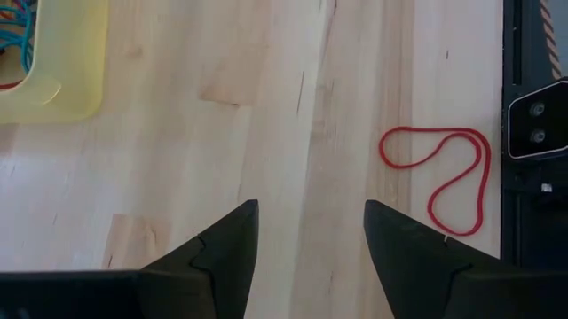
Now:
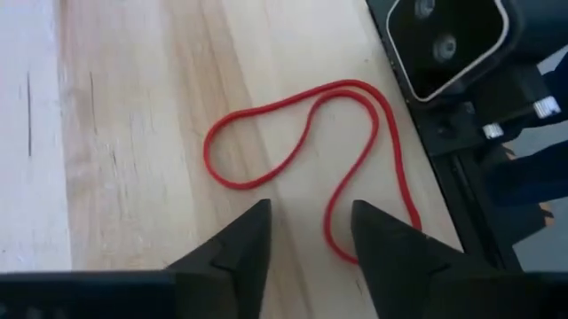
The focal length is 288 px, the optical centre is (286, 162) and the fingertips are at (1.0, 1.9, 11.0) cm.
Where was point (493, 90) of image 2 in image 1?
[555, 167]
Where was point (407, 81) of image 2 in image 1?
[508, 143]
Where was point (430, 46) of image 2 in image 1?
[530, 132]
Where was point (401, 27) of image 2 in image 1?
[517, 116]
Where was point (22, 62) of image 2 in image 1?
[302, 63]
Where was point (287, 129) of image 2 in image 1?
[427, 144]
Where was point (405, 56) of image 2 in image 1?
[512, 131]
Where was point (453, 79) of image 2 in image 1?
[536, 154]
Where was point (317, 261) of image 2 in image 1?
[420, 218]
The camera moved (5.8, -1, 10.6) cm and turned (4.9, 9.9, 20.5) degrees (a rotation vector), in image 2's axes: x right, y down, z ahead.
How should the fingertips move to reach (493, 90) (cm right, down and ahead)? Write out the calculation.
In image 1: (555, 167)
Lens distortion: small, but the parallax is too slight for a reliable depth
Estimated depth ≈ 9.4 cm
Right of the camera = (x - centre x) × depth / focal length = (493 - 286) × 9.4 / 288 = 6.8 cm
Down from the camera = (y - centre y) × depth / focal length = (90 - 162) × 9.4 / 288 = -2.4 cm
Offset = (right, down, depth) - fingertips = (6.8, -2.4, 9.4) - (1.0, 1.9, 11.0) = (5.8, -4.3, -1.6) cm
Would the fingertips close on that exact spot? no
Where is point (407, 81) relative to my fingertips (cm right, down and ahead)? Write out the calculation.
In image 1: (508, 143)
Lens distortion: small, but the parallax is too slight for a reliable depth
Estimated depth ≈ 11.5 cm
Right of the camera = (x - centre x) × depth / focal length = (407 - 286) × 11.5 / 288 = 4.8 cm
Down from the camera = (y - centre y) × depth / focal length = (81 - 162) × 11.5 / 288 = -3.2 cm
Offset = (right, down, depth) - fingertips = (4.8, -3.2, 11.5) - (1.0, 1.9, 11.0) = (3.8, -5.1, 0.5) cm
Would the fingertips close on that exact spot? no
